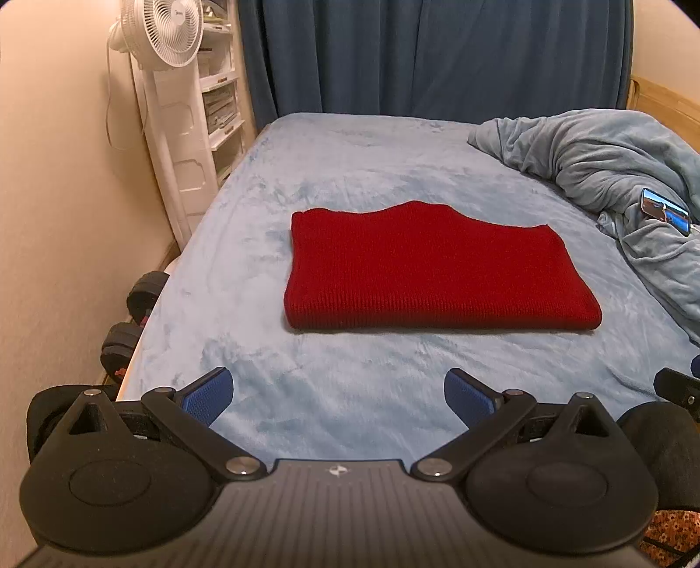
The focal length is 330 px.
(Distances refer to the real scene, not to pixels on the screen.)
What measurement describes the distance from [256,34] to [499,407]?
1.593 metres

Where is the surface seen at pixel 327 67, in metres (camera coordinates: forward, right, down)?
(1.214, -0.062, -1.001)

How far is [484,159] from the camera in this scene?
1006 millimetres

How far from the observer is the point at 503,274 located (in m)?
0.478

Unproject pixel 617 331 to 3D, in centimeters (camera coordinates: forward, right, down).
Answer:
(41.7, 48.4, 7.0)

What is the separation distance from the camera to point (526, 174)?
922mm

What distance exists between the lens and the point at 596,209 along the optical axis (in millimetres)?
700

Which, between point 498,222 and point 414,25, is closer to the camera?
point 498,222

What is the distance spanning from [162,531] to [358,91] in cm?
158.7

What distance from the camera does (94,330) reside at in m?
0.750

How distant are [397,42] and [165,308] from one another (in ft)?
4.655

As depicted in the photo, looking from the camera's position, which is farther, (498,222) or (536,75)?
(536,75)

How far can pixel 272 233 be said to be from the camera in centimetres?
60.5

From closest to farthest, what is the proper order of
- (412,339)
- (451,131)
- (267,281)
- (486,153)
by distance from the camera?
(412,339)
(267,281)
(486,153)
(451,131)

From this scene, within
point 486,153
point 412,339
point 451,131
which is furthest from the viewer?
point 451,131

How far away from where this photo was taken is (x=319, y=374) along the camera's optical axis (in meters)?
0.375

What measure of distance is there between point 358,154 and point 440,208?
44.4cm

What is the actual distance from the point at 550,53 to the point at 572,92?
242mm

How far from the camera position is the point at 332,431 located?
12.67 inches

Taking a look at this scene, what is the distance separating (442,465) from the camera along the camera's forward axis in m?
0.060

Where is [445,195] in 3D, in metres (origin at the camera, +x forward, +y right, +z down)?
(0.753, 0.256, -0.238)

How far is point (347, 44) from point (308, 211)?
3.547ft

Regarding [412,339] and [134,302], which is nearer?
[412,339]
